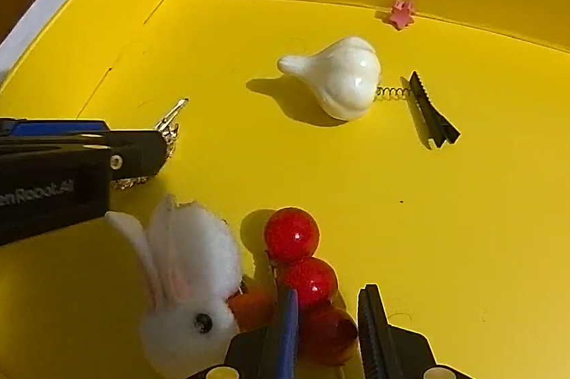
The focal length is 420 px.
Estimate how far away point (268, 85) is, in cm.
19.4
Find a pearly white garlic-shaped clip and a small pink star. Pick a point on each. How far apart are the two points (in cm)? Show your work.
Pearly white garlic-shaped clip: at (345, 85), depth ≈ 15.2 cm
Small pink star: at (402, 14), depth ≈ 19.7 cm
Gap in the image plane ≈ 6.1 cm
Depth gap = 19.7 - 15.2 = 4.5 cm
Total distance = √(gap in the image plane² + depth gap²) = √(6.1² + 4.5²) = 7.6 cm
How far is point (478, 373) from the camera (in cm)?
12.5
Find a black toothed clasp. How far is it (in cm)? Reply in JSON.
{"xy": [430, 112], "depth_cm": 16.7}
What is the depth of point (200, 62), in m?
0.211
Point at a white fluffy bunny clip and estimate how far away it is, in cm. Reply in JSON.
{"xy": [192, 295], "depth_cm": 11.9}
